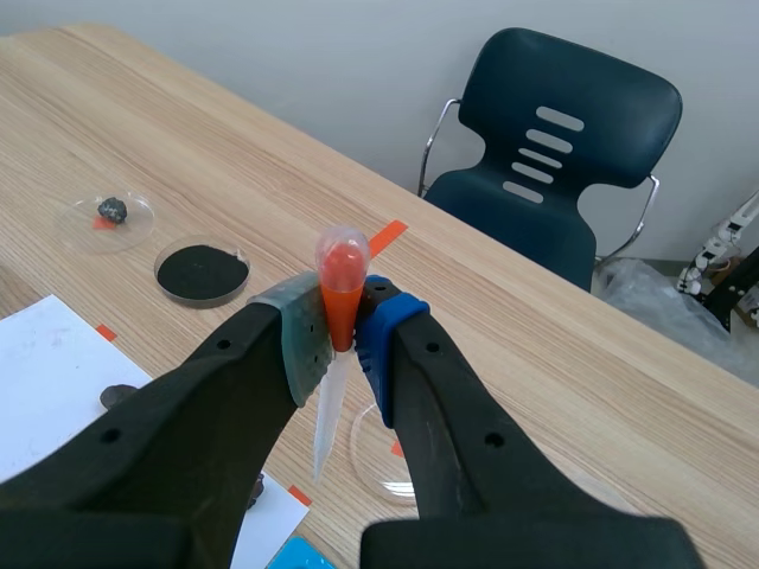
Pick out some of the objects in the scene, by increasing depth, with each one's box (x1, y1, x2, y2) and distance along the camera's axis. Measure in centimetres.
blue plastic object: [356, 275, 429, 428]; 9.9 cm
dark gray rock: [100, 384, 138, 410]; 34.0 cm
white paper sheet: [0, 296, 308, 569]; 36.4 cm
clear petri dish: [350, 403, 415, 506]; 36.6 cm
petri dish with black powder: [154, 236, 250, 308]; 45.1 cm
clear petri dish: [57, 192, 155, 254]; 46.5 cm
dark gray rock: [97, 197, 127, 224]; 46.7 cm
dark green chair: [419, 28, 682, 289]; 101.4 cm
clear plastic bag: [599, 260, 759, 385]; 151.2 cm

